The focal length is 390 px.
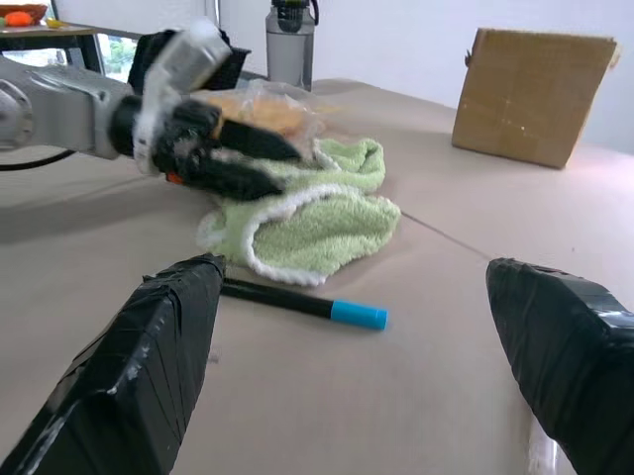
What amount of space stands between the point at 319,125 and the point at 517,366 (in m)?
0.442

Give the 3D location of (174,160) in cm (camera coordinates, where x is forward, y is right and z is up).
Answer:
(28.0, -10.0, 5.5)

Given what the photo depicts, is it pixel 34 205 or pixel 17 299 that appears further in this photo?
pixel 34 205

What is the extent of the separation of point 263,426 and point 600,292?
145 millimetres

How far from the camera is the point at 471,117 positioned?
1.544 feet

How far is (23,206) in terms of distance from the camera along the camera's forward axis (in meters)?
0.326

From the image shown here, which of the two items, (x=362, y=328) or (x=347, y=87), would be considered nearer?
(x=362, y=328)

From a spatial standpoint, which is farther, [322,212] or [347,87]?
[347,87]

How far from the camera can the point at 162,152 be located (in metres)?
0.279

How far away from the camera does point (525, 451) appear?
16.4cm

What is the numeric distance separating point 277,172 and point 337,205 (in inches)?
2.71

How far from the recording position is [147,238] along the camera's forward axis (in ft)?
0.954

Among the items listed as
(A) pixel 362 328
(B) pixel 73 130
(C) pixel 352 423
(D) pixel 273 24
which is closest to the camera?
(C) pixel 352 423

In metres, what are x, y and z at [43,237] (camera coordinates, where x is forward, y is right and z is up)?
(0.290, -0.203, 0.000)

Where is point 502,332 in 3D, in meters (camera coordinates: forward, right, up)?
(0.093, 0.045, -0.023)

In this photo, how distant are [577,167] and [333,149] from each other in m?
0.291

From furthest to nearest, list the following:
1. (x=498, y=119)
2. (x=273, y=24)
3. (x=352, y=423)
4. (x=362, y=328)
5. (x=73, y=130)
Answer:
(x=273, y=24)
(x=498, y=119)
(x=73, y=130)
(x=362, y=328)
(x=352, y=423)

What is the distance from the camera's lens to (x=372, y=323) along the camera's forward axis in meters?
0.223

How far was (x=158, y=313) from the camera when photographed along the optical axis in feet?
0.222

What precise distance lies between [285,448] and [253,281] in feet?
0.374

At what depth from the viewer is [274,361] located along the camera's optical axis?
7.94 inches

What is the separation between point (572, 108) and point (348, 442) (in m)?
0.423

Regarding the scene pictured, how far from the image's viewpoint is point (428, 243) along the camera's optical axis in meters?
0.299
